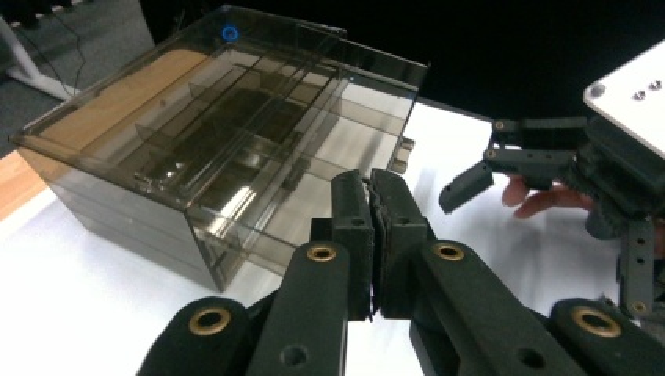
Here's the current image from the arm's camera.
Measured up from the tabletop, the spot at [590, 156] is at 12.2 cm.
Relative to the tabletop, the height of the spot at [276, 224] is 0.0 cm.
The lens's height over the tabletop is 24.9 cm.
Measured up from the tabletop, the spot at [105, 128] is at 6.9 cm.
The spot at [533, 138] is 11.0 cm above the tabletop.
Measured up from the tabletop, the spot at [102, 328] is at 0.0 cm.
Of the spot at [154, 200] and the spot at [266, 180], the spot at [154, 200] is higher.
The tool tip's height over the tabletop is 15.9 cm.
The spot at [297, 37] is 8.6 cm above the tabletop.
